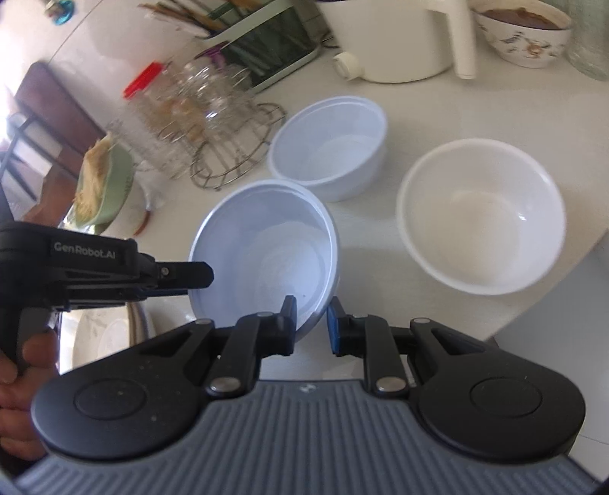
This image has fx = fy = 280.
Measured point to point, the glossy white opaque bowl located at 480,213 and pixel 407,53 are 209 millimeters apart.
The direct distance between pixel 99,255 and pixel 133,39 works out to 512 millimeters.
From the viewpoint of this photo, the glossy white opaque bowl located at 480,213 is 200 millimeters away.
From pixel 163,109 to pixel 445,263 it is 427 millimeters.
